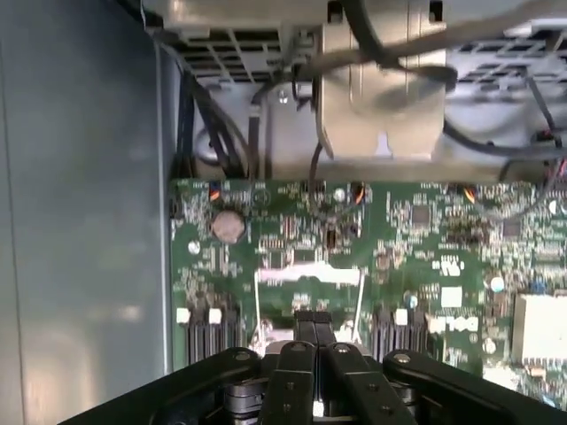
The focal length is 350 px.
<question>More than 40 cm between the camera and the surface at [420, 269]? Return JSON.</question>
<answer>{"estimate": false}</answer>
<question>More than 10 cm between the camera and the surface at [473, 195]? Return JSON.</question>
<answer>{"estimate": true}</answer>
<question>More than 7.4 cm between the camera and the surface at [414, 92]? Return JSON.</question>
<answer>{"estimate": true}</answer>
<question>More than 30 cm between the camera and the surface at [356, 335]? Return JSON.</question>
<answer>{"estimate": false}</answer>
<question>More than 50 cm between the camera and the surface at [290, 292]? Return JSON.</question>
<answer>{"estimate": false}</answer>
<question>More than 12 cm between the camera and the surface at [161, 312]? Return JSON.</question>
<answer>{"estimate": true}</answer>
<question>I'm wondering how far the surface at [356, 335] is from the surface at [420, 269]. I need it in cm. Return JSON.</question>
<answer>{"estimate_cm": 5.9}</answer>
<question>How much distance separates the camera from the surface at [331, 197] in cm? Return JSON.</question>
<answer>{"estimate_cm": 22.2}</answer>
